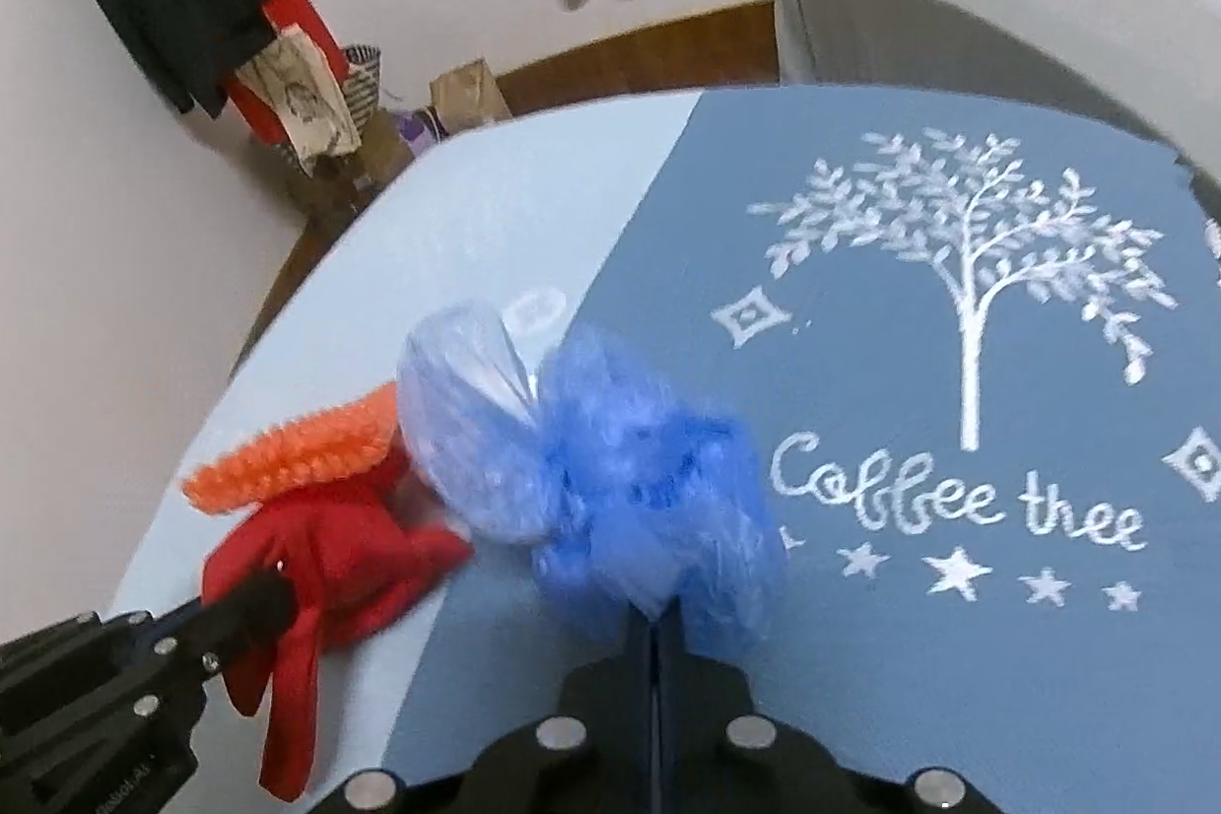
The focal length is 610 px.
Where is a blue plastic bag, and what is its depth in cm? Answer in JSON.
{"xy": [635, 495], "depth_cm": 13.0}
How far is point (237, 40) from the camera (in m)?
0.713
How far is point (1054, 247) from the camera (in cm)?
21.9
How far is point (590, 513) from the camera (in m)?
0.133
